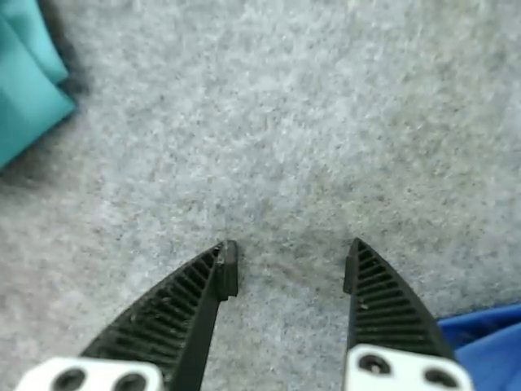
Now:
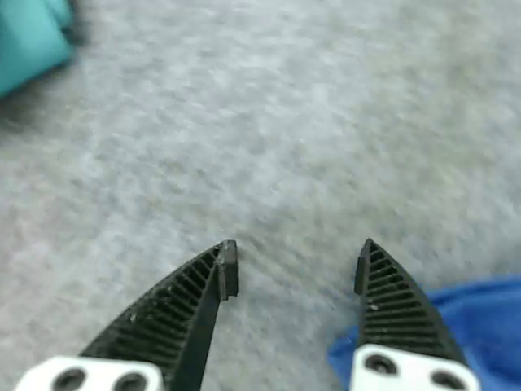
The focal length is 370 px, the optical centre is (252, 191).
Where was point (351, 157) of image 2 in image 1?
[381, 176]
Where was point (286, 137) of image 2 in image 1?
[307, 162]
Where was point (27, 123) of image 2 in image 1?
[42, 179]
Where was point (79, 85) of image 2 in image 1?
[87, 135]
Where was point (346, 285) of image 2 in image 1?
hidden
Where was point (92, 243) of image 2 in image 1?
[120, 286]
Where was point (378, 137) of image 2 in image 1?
[411, 150]
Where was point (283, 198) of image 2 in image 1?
[310, 225]
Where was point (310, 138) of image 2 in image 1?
[334, 160]
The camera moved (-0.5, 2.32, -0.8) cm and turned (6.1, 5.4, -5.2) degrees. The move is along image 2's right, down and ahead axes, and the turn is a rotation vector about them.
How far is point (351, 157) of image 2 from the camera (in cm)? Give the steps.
Same point in image 1: (381, 176)
Lens distortion: small
With the camera's turn undone = (381, 176) rotated by (-6.1, -5.4, 5.2) degrees = (342, 225)
Disparity in y = 225 - 157 = 68 px
Pixels from centre = 225 - 191 = 34 px
Depth = (focal length · move down - pixels from centre · move ahead) / disparity = (370 · 2.32 - 34 · (-0.8)) / 68 = (858.4 - (-27.2)) / 68 = 885.6 / 68 = 13.0 cm
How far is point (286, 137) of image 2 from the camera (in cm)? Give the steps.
Same point in image 1: (307, 162)
Lens distortion: small
With the camera's turn undone = (307, 162) rotated by (-6.1, -5.4, 5.2) degrees = (272, 205)
Disparity in y = 205 - 137 = 68 px
Pixels from centre = 205 - 191 = 14 px
Depth = (focal length · move down - pixels from centre · move ahead) / disparity = (370 · 2.32 - 14 · (-0.8)) / 68 = (858.4 - (-11.2)) / 68 = 869.6 / 68 = 12.8 cm
